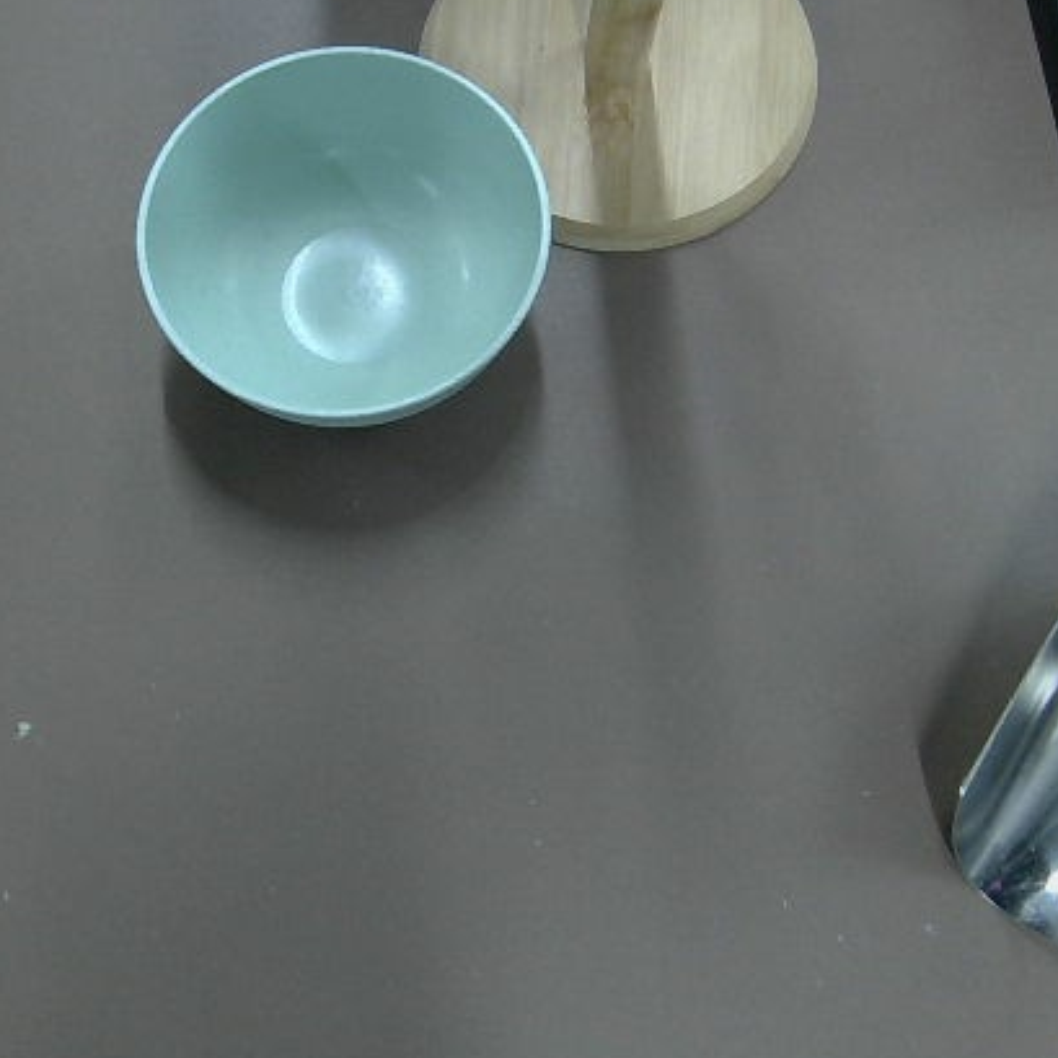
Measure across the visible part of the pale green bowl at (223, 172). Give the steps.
Real size ≈ 13.3 cm
Edges: (138, 236), (549, 236)
Apparent size = 549 - 138 = 411 px
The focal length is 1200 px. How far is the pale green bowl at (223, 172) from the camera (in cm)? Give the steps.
Depth = focal length · real size / apparent size = 1200 · 13.3 / 411 = 38.8 cm
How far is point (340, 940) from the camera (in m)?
0.376
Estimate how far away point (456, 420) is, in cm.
42.3
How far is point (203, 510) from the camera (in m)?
0.419
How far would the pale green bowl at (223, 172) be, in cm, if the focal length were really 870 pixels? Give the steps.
Depth = focal length · real size / apparent size = 870 · 13.3 / 411 = 28.2 cm
